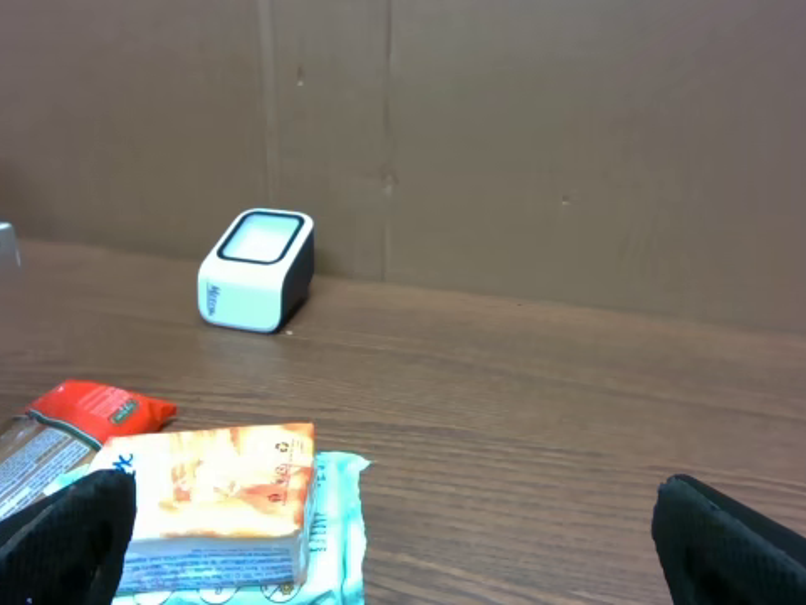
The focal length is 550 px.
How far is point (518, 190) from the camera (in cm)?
57.8
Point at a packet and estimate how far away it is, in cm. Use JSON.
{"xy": [89, 412], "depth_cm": 35.8}
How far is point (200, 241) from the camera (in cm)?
70.6
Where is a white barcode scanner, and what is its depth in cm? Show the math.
Location: (257, 268)
Opposite edges: (200, 270), (313, 270)
Apparent size = 313 - 200 = 113 px
Actual size ~ 11.4 cm
Depth = focal length * actual size / apparent size = 550 * 11.4 / 113 = 55.5 cm
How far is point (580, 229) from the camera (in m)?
0.578
